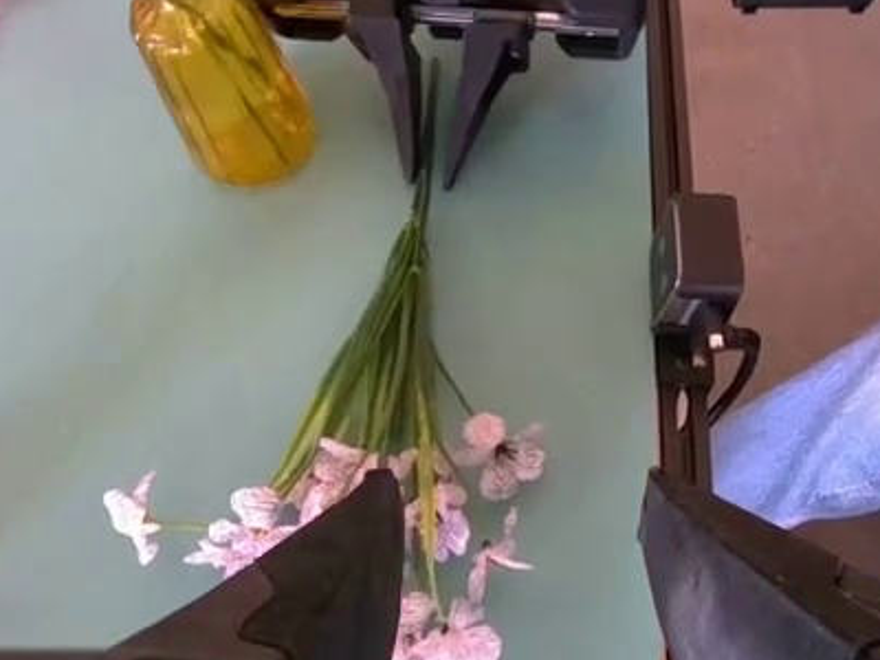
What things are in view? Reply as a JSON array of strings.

["bunch of flowers", "glass vase", "table surface", "gripper fingers in the foreground", "second gripper at the top", "metal rail", "box-shaped device with a cable", "blue fabric", "floor"]

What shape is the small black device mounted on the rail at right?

Boxy, roughly a cube

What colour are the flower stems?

The flower stems are green.

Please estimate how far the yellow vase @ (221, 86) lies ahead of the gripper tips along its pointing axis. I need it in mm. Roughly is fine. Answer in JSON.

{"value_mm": 248}

